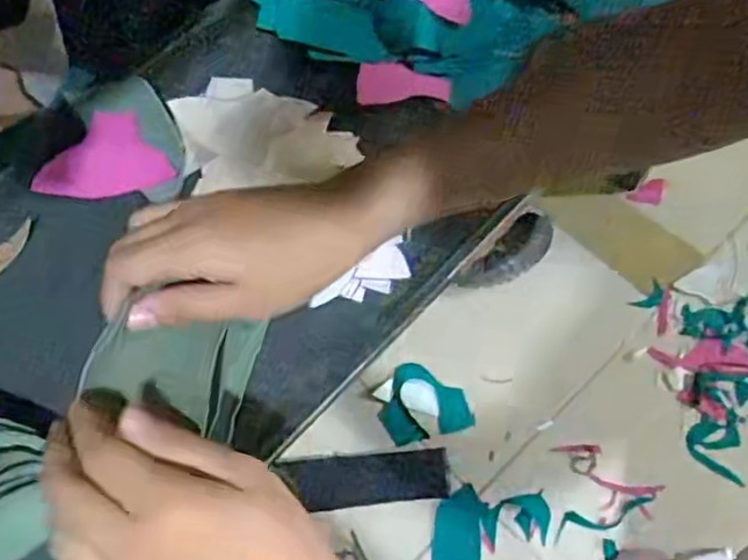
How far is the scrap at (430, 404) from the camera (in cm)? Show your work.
Opposite edges: (378, 417), (465, 394)
True span ≈ 12.7 cm
Span in pixels = √((465 - 378)² + (417 - 394)²) = 90 px
Focal length ≈ 690 px
Distance from the camera = focal length × true span / span in pixels = 690 × 12.7 / 90 = 97.4 cm
